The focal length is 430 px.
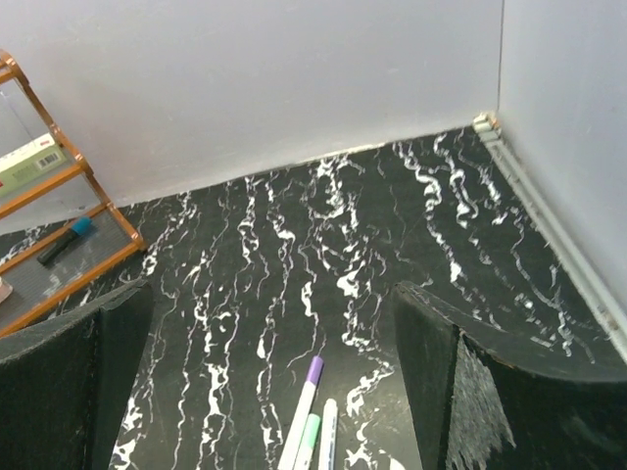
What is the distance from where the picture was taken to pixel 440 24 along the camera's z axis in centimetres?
63.6

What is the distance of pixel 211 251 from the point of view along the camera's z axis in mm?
630

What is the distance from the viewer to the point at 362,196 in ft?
2.102

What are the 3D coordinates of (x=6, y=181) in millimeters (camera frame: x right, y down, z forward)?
(-434, -76, 574)

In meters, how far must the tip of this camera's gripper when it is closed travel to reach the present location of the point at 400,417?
0.304

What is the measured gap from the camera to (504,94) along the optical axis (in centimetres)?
67.7

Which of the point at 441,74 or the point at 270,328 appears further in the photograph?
the point at 441,74

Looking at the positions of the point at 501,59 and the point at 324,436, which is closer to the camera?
the point at 324,436

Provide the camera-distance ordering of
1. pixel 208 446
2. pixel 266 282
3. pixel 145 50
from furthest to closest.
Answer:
pixel 145 50 > pixel 266 282 > pixel 208 446

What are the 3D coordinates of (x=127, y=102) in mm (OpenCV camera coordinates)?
(-308, -220, 687)

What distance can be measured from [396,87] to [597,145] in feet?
1.080

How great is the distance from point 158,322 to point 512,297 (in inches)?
16.89

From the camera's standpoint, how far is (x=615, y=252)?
43.9 cm

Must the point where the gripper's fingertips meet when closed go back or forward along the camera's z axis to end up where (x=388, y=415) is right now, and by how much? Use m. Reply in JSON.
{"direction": "forward", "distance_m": 0.249}

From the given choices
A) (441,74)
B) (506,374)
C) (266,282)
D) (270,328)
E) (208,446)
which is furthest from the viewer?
(441,74)

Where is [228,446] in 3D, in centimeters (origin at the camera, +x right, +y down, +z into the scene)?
(-8.4, 20.7, 40.9)

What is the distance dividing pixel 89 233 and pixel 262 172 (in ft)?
1.061

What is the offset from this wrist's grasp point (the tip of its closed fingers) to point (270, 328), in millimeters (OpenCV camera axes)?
(-36, 92, 353)

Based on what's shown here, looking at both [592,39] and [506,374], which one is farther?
[592,39]

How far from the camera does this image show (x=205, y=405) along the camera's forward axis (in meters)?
0.446

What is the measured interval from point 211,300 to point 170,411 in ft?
0.497

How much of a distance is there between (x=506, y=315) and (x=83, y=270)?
2.005 feet

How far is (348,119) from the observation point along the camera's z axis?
0.727 meters

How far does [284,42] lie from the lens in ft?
2.103

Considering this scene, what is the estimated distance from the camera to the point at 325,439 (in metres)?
0.386

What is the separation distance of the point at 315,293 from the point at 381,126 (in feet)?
1.149

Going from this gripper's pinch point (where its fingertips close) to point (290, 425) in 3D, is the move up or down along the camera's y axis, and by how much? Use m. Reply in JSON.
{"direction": "down", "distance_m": 0.167}
